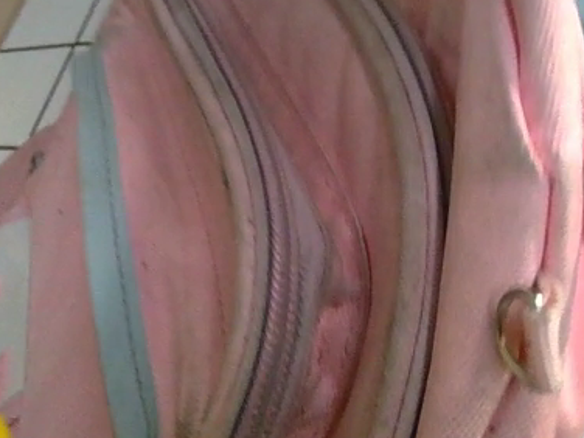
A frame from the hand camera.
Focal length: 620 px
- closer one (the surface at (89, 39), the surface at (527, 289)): the surface at (527, 289)
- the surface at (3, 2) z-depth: 59.6 centimetres
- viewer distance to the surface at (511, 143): 8.9 centimetres
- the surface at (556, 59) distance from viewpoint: 8.8 centimetres
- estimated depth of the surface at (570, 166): 8.6 centimetres
